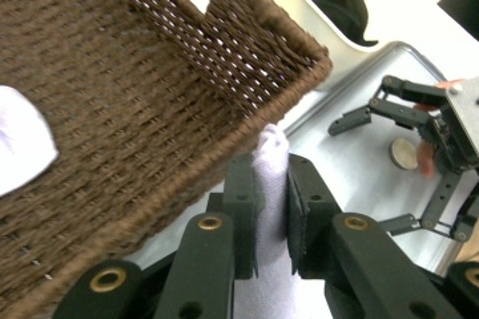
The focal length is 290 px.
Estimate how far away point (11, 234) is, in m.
0.19
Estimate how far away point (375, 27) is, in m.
0.36
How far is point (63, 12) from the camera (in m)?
0.25
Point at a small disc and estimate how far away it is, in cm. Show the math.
Pixel: (402, 153)
Edges: (403, 138), (403, 168)
Span in pixels = 168 - 138 = 30 px
Real span: about 3.3 cm
Distance = focal length * real span / span in pixels = 290 * 3.3 / 30 = 31.9 cm
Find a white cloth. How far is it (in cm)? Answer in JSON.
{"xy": [270, 193], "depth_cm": 9.4}
